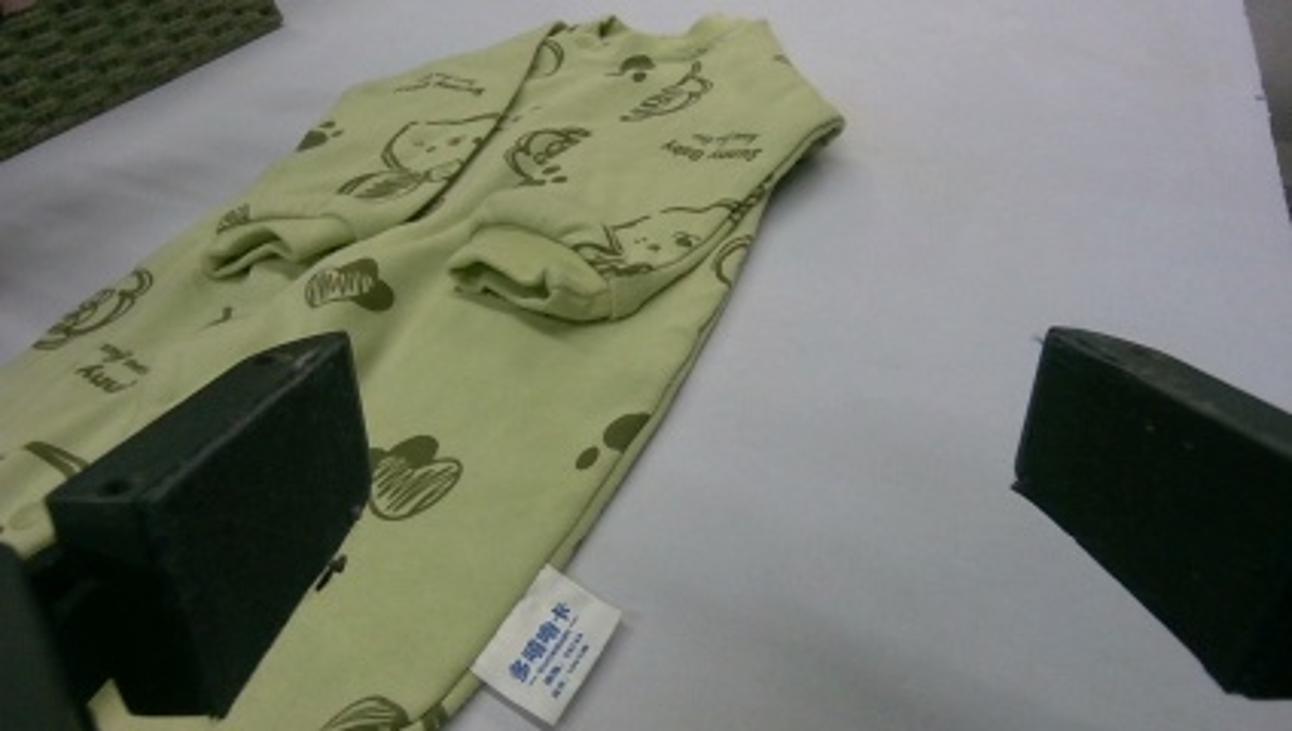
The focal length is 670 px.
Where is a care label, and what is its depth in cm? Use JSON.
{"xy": [543, 647], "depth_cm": 13.4}
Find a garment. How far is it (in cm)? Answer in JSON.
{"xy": [501, 220], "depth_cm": 22.4}
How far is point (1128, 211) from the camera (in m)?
0.204
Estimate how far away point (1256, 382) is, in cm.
15.3
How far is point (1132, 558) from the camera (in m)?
0.074
